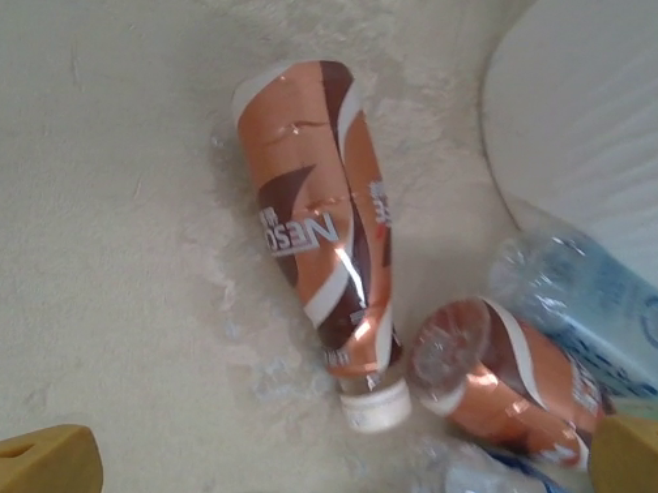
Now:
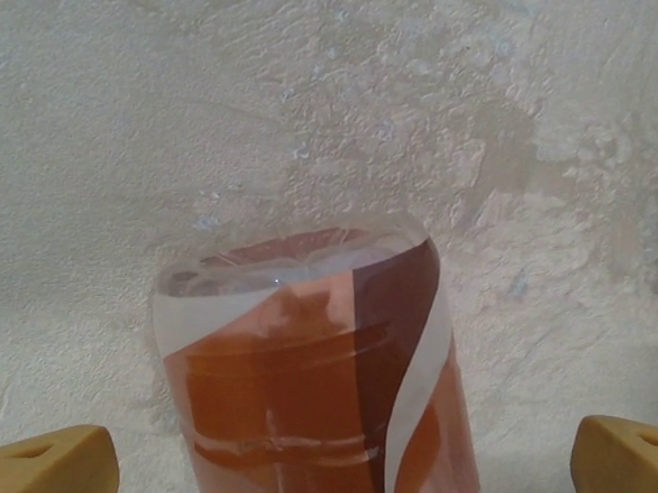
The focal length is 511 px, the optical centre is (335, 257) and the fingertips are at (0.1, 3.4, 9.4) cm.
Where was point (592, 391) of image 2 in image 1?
[453, 204]
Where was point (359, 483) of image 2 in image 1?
[328, 139]
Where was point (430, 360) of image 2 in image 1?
[353, 103]
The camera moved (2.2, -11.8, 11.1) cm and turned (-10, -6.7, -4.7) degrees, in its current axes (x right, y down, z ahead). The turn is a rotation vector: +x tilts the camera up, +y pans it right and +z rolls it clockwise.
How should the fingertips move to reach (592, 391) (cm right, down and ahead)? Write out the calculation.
Same point in image 1: (453, 204)
Lens distortion: small
With the camera's turn undone = (453, 204) rotated by (10, 6.7, 4.7) degrees = (531, 121)
Shift in y = 121 - 391 = -270 px
Pixels from centre = 121 - 257 = -136 px
Depth = (focal length × move down - pixels from centre × move ahead) / shift = (511 × (-11.8) - (-136) × 11.1) / (-270) = (-6029.8 - (-1509.6)) / (-270) = -4520.2 / (-270) = 16.7 cm
Right of the camera = (x - centre x) × depth / focal length = (592 - 335) × 16.7 / 511 = 8.4 cm
Down from the camera = (y - centre y) × depth / focal length = (391 - 257) × 16.7 / 511 = 4.4 cm
From the fingertips = (right, down, depth) - fingertips = (8.4, 4.4, 16.7) - (0.1, 3.4, 9.4) = (8.3, 1.0, 7.3) cm
Would the fingertips close on that exact spot? no
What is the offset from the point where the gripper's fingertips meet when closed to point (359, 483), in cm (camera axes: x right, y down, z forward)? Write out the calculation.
Same point in image 1: (328, 139)
Lens distortion: small
With the camera's turn undone = (328, 139) rotated by (10, 6.7, 4.7) degrees = (404, 41)
Shift in y = 41 - 483 = -442 px
Pixels from centre = 41 - 257 = -216 px
Depth = (focal length × move down - pixels from centre × move ahead) / shift = (511 × (-11.8) - (-216) × 11.1) / (-442) = (-6029.8 - (-2397.6)) / (-442) = -3632.2 / (-442) = 8.2 cm
Right of the camera = (x - centre x) × depth / focal length = (359 - 335) × 8.2 / 511 = 0.4 cm
Down from the camera = (y - centre y) × depth / focal length = (483 - 257) × 8.2 / 511 = 3.6 cm
From the fingertips = (right, down, depth) - fingertips = (0.4, 3.6, 8.2) - (0.1, 3.4, 9.4) = (0.3, 0.2, -1.2) cm
Would the fingertips close on that exact spot? yes
